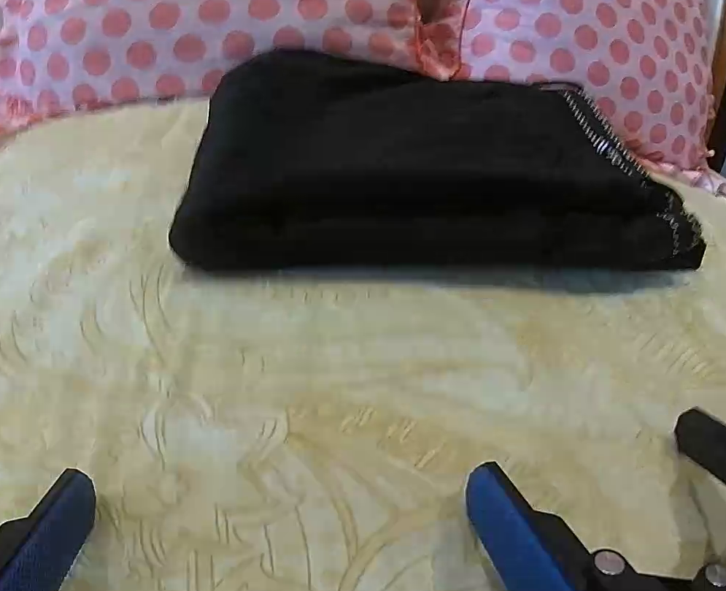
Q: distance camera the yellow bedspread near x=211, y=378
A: Relative to the camera, the yellow bedspread near x=211, y=378 sits at a depth of 13.7 cm.
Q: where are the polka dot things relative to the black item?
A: The pink polka dot pillows are behind the black item.
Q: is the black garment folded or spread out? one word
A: Folded
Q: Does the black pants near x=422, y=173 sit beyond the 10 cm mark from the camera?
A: Yes
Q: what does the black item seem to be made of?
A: It seems to be made of soft fabric.
